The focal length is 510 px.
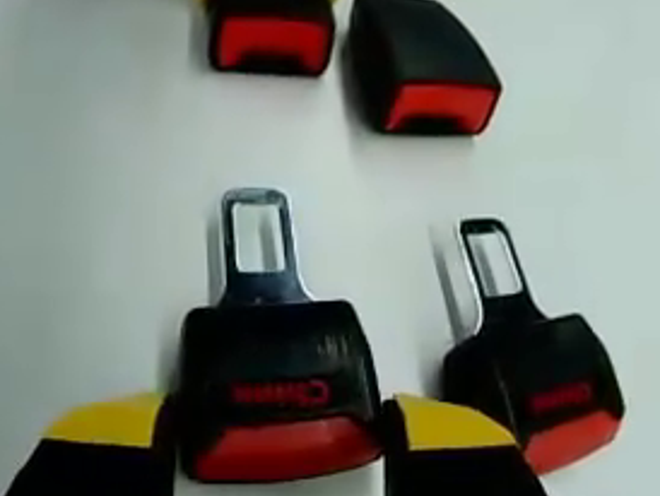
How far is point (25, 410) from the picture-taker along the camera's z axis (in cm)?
12.7

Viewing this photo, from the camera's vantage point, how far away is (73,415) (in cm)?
9.0

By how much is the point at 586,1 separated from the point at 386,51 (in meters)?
0.24

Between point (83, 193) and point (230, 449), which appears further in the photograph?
point (83, 193)

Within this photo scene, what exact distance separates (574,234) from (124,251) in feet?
0.59

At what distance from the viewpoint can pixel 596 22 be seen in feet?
1.01

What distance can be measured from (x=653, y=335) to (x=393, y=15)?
7.11 inches

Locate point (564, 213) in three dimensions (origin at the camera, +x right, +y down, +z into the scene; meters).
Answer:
(0.104, -0.011, 0.209)

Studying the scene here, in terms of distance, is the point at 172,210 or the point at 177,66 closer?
the point at 172,210

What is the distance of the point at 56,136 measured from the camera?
17.2cm

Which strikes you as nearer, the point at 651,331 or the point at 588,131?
the point at 651,331

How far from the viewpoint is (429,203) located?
0.20m

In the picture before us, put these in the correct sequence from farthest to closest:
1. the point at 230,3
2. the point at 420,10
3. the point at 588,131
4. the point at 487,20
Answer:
the point at 487,20
the point at 588,131
the point at 420,10
the point at 230,3

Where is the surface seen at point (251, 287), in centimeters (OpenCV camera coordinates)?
(-2.2, 1.2, 14.7)

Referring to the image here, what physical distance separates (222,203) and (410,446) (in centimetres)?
10.7

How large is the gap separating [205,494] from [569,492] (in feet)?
0.39

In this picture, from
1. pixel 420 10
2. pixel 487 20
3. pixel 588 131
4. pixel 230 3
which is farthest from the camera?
pixel 487 20

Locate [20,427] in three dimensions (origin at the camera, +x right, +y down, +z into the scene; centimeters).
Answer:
(-8.7, 5.7, 12.4)

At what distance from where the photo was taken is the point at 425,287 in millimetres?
177

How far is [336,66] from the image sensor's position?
221 millimetres

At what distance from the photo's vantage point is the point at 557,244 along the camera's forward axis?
0.20 meters

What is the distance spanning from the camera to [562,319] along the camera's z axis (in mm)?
149

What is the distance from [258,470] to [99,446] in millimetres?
46
